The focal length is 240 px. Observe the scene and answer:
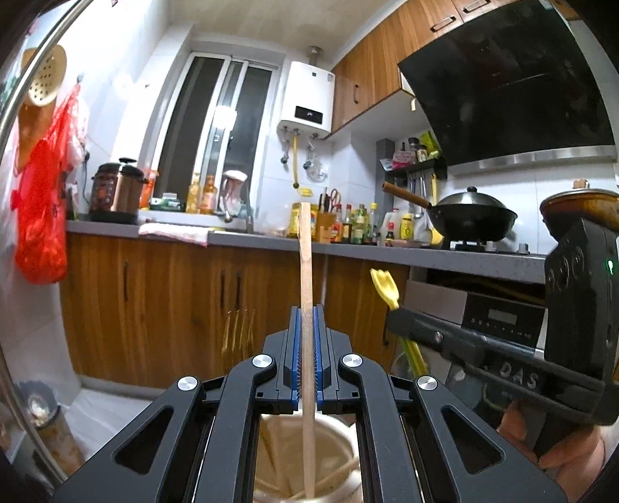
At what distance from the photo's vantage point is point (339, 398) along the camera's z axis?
0.063 metres

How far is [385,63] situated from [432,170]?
2.102 feet

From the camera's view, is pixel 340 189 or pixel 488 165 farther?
pixel 340 189

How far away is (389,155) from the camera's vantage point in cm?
142.5

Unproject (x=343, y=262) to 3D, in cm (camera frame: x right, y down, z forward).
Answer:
(13.2, 4.0, 92.4)

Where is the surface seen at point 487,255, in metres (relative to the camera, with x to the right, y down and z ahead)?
(0.342, 0.007, 0.374)

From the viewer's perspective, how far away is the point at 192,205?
1.330 meters

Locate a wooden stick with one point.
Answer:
(306, 270)

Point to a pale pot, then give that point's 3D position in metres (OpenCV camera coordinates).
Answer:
[340,447], at (0.020, 0.124, 0.116)

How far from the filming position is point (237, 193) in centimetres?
123.9

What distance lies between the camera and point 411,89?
0.890m

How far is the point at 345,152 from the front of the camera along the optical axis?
4.876 ft

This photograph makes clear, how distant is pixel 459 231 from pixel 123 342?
1337 millimetres

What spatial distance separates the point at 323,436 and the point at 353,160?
4.955 feet

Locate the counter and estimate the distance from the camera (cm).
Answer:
(387, 252), 65.9 cm

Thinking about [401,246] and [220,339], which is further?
[401,246]

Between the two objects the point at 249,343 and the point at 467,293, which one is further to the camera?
the point at 249,343

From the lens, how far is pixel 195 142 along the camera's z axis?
1418 mm

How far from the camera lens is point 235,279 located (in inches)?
35.70

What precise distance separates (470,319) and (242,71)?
210.2 cm
